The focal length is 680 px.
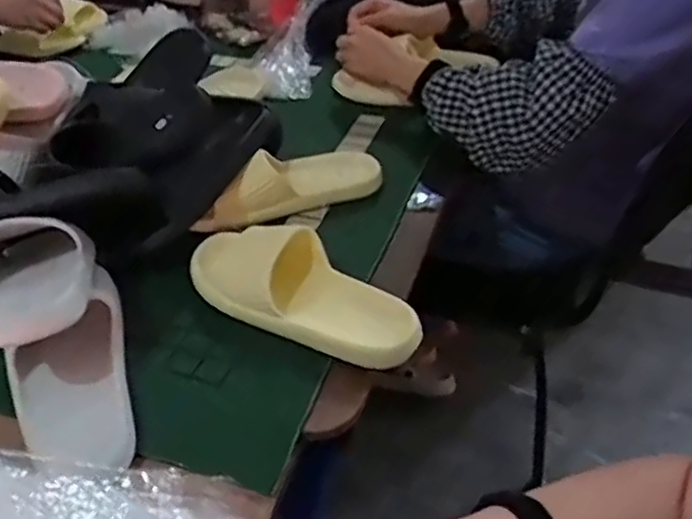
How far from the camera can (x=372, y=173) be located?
88.4 centimetres

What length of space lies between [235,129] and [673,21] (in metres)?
0.52

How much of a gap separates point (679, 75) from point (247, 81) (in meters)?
0.63

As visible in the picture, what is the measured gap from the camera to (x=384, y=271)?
84.3 centimetres

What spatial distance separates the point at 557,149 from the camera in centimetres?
89.4

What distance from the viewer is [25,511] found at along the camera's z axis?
469 millimetres

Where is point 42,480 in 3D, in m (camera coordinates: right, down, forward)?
(-0.225, 0.164, 0.487)

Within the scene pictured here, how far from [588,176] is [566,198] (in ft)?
0.23

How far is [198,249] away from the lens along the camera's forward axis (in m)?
0.74

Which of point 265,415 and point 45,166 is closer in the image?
point 265,415

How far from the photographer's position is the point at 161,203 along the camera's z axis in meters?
0.72

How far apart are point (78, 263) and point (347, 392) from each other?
277 millimetres

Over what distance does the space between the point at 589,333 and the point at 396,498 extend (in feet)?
2.19

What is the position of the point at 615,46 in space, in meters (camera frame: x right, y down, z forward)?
(0.310, -0.245, 0.825)

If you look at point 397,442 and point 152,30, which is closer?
point 152,30

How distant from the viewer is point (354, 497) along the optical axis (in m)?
1.36

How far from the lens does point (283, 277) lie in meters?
0.67

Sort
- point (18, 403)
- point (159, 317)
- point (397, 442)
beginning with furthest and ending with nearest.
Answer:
1. point (397, 442)
2. point (159, 317)
3. point (18, 403)

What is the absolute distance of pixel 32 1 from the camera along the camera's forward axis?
1215 mm

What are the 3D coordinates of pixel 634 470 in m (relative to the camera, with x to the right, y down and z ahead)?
(0.192, 0.141, 0.462)

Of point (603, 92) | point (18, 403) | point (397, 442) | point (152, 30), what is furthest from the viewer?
point (397, 442)

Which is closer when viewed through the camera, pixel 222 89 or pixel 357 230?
pixel 357 230

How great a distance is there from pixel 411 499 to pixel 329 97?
0.82 metres
